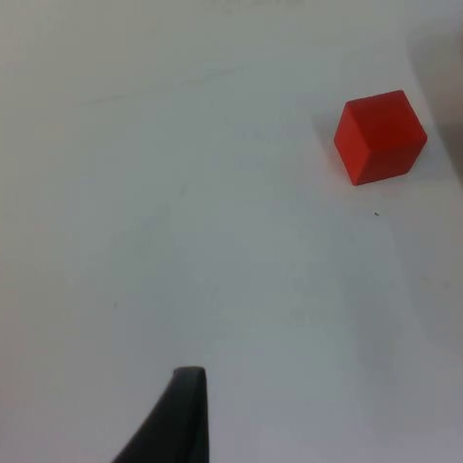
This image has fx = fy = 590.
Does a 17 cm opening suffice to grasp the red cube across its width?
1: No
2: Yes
2
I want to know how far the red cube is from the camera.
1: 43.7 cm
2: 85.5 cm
1
